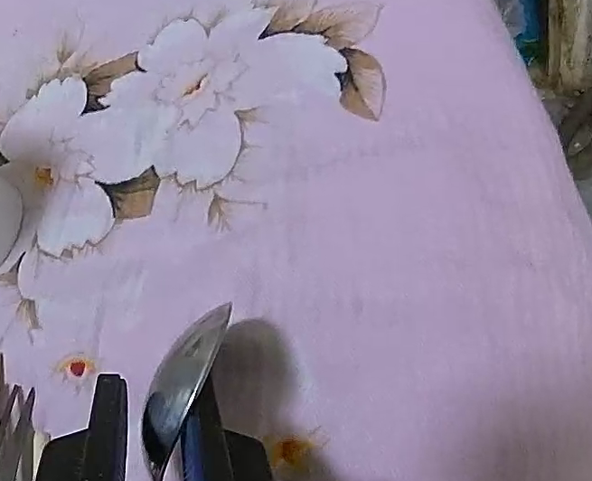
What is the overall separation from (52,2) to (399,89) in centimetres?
21.1

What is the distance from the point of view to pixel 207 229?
0.561 ft

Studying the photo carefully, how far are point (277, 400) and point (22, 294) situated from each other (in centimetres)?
10.3

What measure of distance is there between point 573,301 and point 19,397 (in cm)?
16.5

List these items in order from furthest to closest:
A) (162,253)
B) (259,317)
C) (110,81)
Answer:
(110,81)
(162,253)
(259,317)

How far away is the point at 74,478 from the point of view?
0.252ft

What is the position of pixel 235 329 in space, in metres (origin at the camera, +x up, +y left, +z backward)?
(-0.024, 0.016, -0.149)

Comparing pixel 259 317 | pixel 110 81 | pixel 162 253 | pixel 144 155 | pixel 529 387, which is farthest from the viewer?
pixel 110 81

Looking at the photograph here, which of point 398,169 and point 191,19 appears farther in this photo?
point 191,19

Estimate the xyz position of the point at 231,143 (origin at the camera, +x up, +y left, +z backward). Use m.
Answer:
(0.033, 0.021, -0.186)

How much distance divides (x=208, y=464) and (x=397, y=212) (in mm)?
92

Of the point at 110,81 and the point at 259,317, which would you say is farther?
the point at 110,81

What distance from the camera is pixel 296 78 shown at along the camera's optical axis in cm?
19.0

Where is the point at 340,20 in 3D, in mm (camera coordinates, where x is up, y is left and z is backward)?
(81, -20, -197)

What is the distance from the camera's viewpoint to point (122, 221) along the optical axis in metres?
0.18

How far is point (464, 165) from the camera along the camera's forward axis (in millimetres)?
157

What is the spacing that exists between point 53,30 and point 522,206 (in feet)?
0.79

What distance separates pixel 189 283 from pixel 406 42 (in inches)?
4.32

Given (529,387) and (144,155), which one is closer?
(529,387)

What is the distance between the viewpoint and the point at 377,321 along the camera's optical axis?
14.0cm

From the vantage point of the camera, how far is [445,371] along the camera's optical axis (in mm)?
129

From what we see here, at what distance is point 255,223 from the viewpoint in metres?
0.17

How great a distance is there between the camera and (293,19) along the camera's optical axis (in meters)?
0.20
